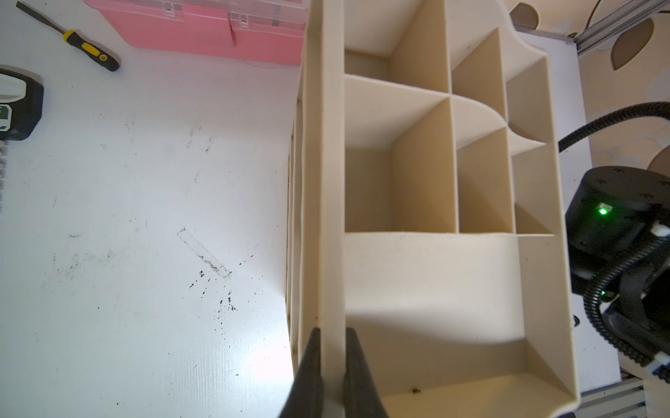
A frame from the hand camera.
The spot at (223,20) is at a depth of 27.6 centimeters.
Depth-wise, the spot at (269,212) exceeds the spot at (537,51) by 19.1 centimeters.
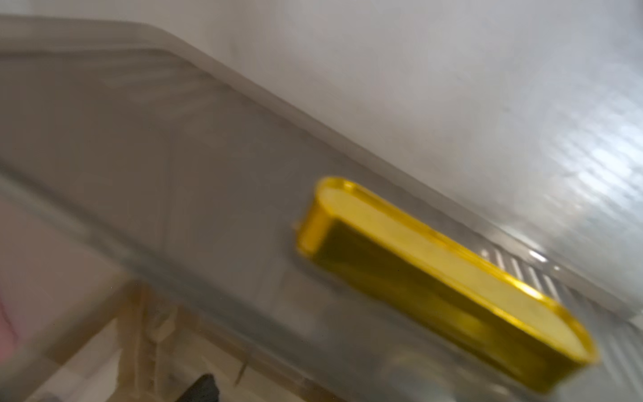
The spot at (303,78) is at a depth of 9.4 centimeters.
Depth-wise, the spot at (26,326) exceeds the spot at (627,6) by 20.2 centimeters.
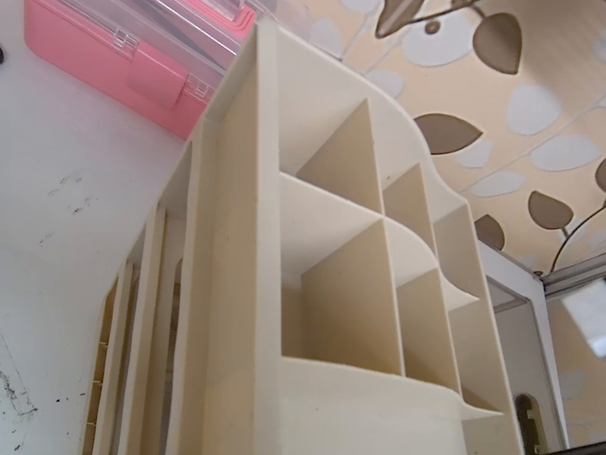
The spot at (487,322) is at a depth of 22.5 centimeters.
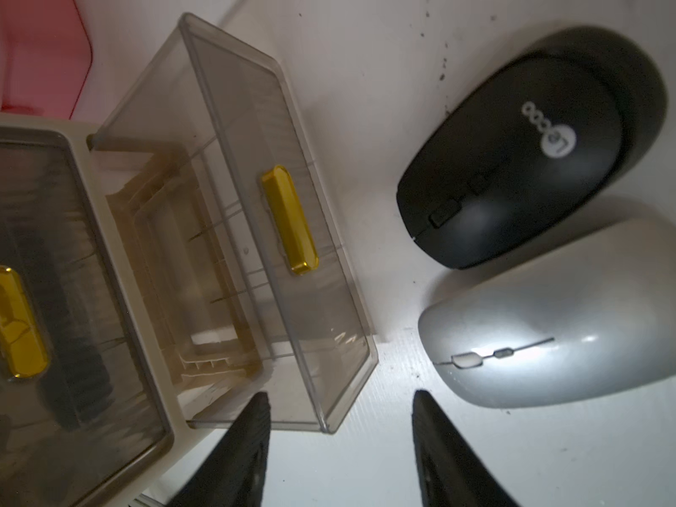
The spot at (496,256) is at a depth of 12.3 centimeters.
